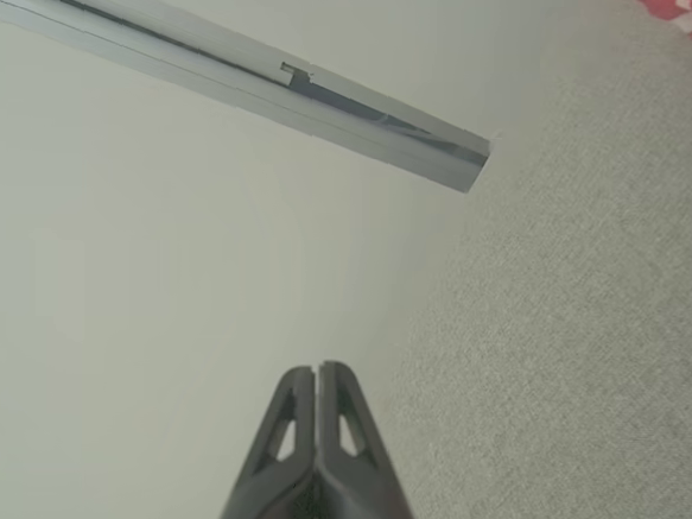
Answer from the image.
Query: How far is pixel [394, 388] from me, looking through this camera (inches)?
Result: approx. 16.6in
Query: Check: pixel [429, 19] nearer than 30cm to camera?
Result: nope
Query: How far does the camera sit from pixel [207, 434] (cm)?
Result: approx. 91.6cm
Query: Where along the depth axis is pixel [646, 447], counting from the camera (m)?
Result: approx. 0.200m
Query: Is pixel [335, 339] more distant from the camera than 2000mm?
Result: nope
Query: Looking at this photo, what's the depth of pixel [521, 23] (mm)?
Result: approx. 664mm
